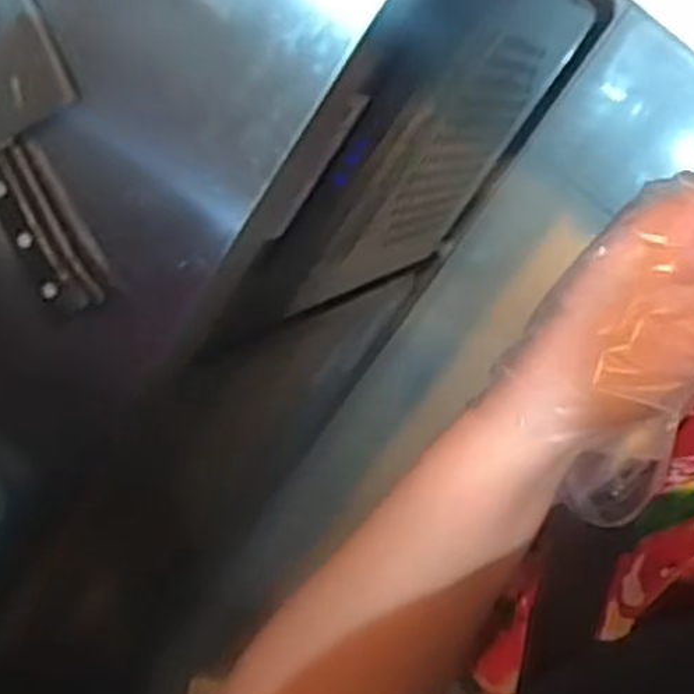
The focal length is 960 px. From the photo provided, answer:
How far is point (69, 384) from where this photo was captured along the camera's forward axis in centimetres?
59.7

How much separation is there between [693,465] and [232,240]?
0.905 ft

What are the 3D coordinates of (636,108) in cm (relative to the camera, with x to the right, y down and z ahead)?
(39.6, -32.6, 126.6)

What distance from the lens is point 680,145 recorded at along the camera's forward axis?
4.198 feet

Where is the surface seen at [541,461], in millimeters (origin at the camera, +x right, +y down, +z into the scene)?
(70, 41, 336)

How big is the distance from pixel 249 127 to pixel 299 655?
279 millimetres

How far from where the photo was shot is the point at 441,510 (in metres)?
0.35

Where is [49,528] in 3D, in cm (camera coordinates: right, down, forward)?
(-17.9, 11.4, 64.4)

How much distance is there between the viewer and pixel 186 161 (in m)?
0.55

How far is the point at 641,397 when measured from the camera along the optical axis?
0.31 meters

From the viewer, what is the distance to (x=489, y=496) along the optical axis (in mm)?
340

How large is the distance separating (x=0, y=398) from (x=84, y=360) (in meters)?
0.06

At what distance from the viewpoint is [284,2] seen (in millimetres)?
509

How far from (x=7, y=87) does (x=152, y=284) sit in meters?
0.13

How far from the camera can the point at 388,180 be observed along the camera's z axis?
0.79 meters

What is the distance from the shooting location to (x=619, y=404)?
0.31 metres
